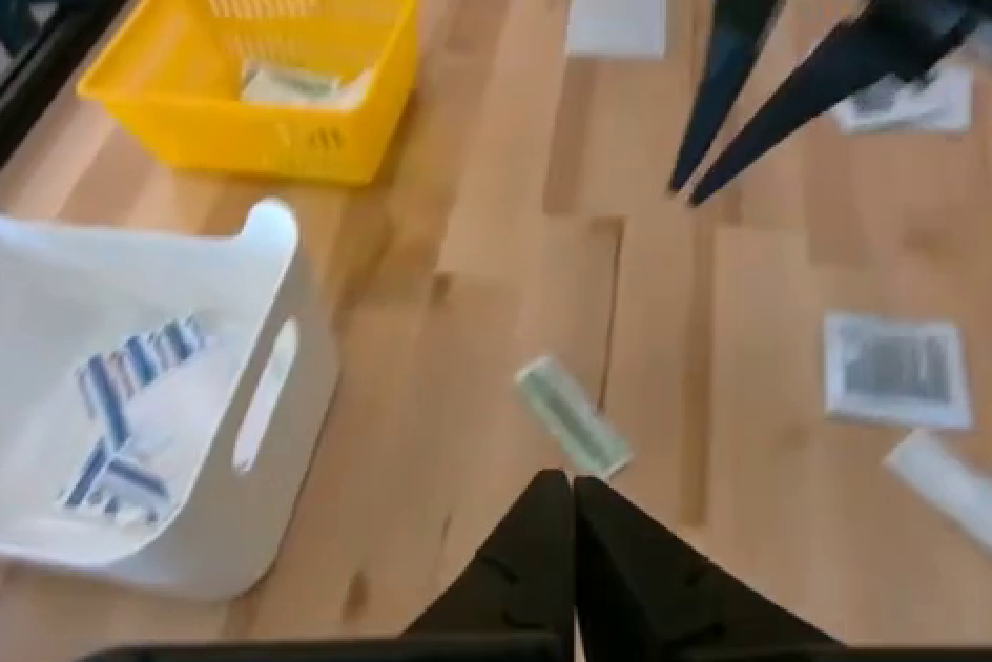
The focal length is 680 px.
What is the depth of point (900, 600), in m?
0.240
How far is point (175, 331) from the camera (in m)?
0.309
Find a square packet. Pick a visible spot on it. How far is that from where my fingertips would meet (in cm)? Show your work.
Where the fingertips would meet: at (577, 503), depth ~ 11.0 cm
Square packet: at (898, 366), depth ~ 28.6 cm
Forward = object depth - fingertip depth = 28.6 - 11.0 = 17.6 cm
Right of the fingertips ~ 15.2 cm
Down from the fingertips ~ -2.7 cm
Total distance = sqrt(forward**2 + right**2 + down**2) = sqrt(17.6**2 + 15.2**2 + (-2.7)**2) = 23.4 cm
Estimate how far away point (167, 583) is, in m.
0.217
